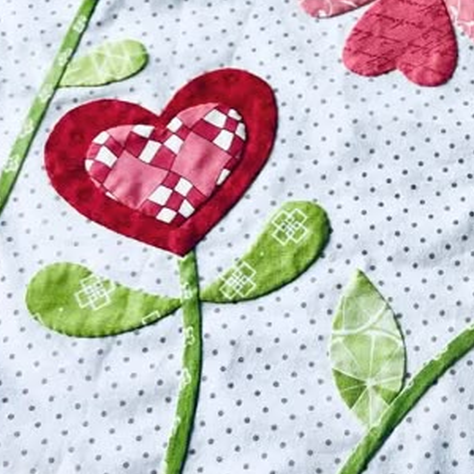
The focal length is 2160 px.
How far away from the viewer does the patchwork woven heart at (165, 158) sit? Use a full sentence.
The camera sees the patchwork woven heart at (165, 158) at a depth of 33 in.

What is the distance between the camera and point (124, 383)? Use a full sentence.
From the look of it, point (124, 383) is 32 in from the camera.

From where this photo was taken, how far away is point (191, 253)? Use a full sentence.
Point (191, 253) appears at a camera distance of 33 in.

